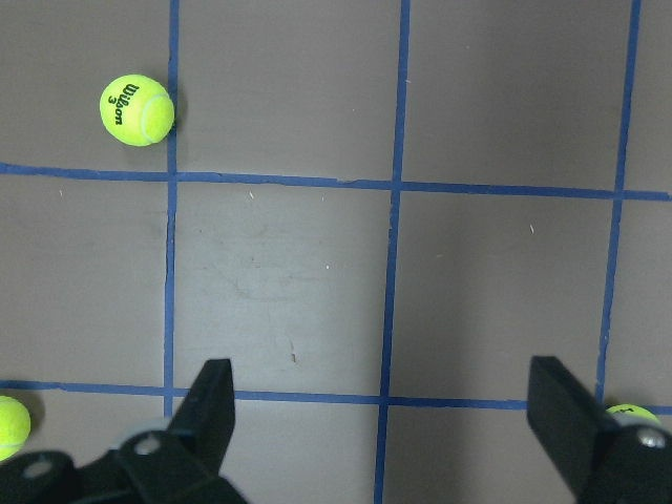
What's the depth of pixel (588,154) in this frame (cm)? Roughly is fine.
52 cm from the camera.
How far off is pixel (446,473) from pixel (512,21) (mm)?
Around 495 mm, point to point.
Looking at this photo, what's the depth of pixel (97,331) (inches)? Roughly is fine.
I'd estimate 21 in.
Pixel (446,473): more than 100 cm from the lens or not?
no
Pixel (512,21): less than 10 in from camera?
no
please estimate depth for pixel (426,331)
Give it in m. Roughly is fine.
That's 0.54 m.
